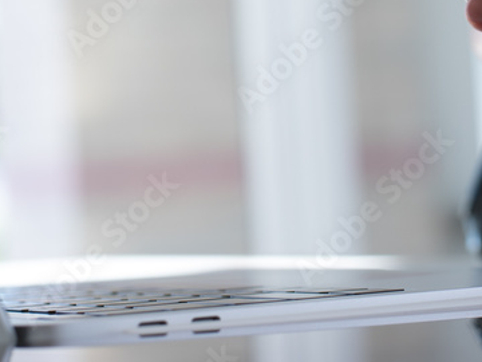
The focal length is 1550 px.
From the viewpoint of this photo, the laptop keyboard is 23 in away.
